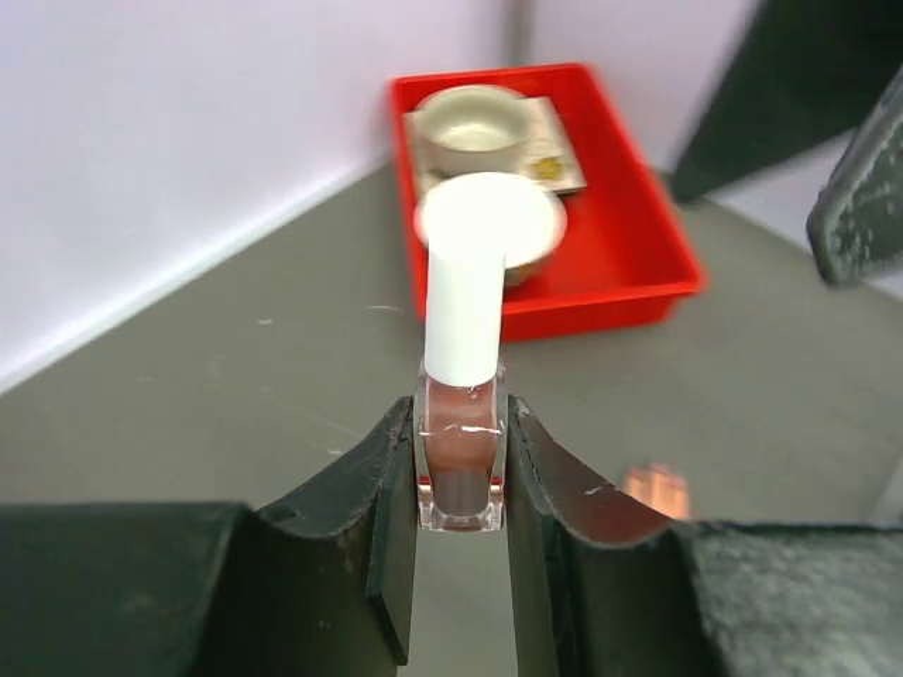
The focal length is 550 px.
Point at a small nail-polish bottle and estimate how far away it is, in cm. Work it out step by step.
Position in the image: (459, 398)
Edges: (419, 380), (502, 380)
Apparent size = 502 − 419 = 83 px
Actual size ≈ 1.8 cm
Depth = focal length × actual size ÷ apparent size = 550 × 1.8 ÷ 83 = 11.9 cm
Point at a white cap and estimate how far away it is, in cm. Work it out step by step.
Position in the image: (466, 278)
Edges: (428, 281), (503, 279)
Apparent size = √((503 − 428)² + (281 − 279)²) = 75 px
Actual size ≈ 1.5 cm
Depth = focal length × actual size ÷ apparent size = 550 × 1.5 ÷ 75 = 11.0 cm
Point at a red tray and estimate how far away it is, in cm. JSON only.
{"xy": [618, 271], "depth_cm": 66.5}
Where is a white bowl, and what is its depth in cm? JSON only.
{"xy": [512, 203], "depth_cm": 63.6}
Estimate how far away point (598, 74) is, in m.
0.813
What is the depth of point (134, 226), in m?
0.618
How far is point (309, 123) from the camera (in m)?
0.712
